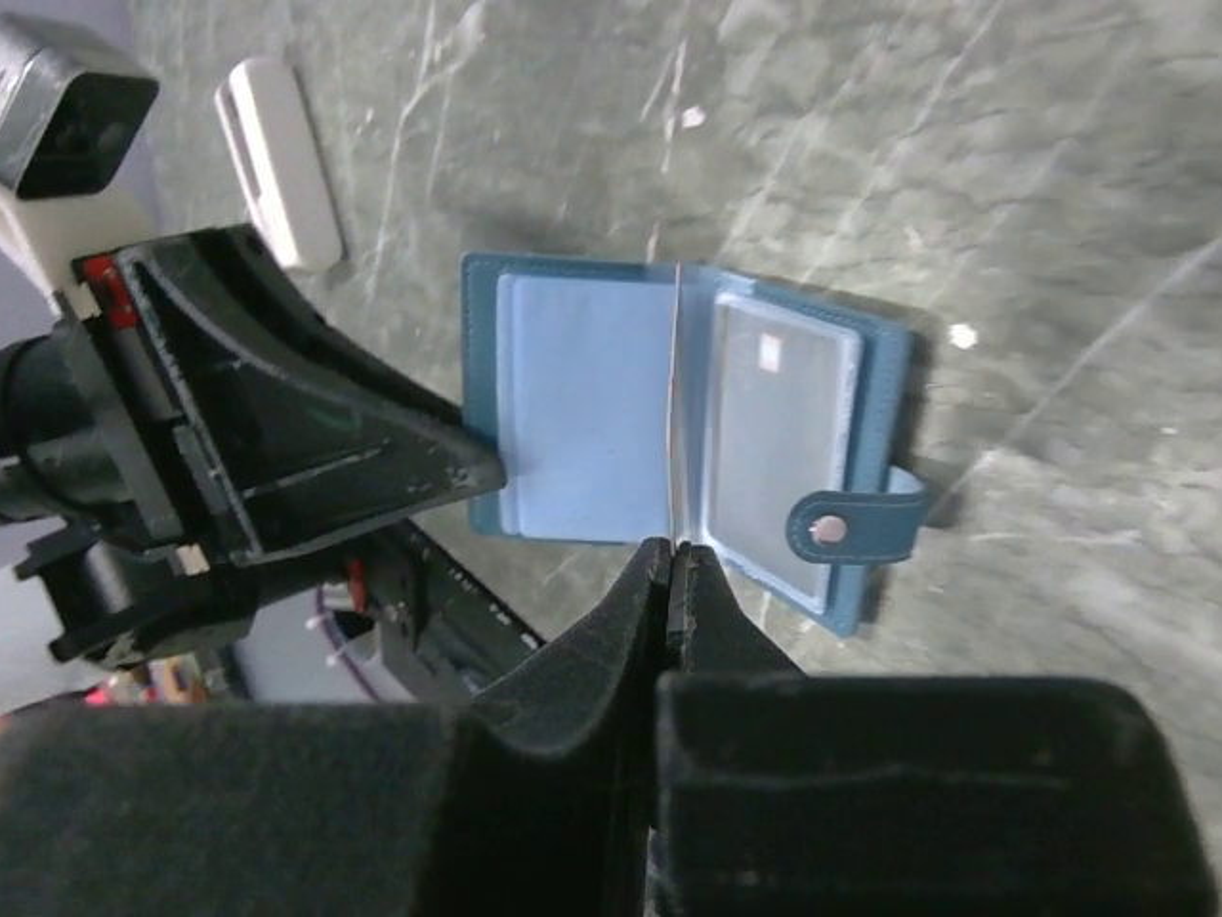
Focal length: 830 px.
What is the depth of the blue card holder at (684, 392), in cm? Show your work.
True span ~ 15.2 cm
Edge pixels: (464, 362), (927, 494)
Apparent span = sqrt((927 - 464)**2 + (494 - 362)**2) = 481 px
Distance from the camera = focal length * true span / apparent span = 830 * 15.2 / 481 = 26.2 cm
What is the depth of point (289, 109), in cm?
41.7
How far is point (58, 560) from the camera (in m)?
0.410
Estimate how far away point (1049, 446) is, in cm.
21.5
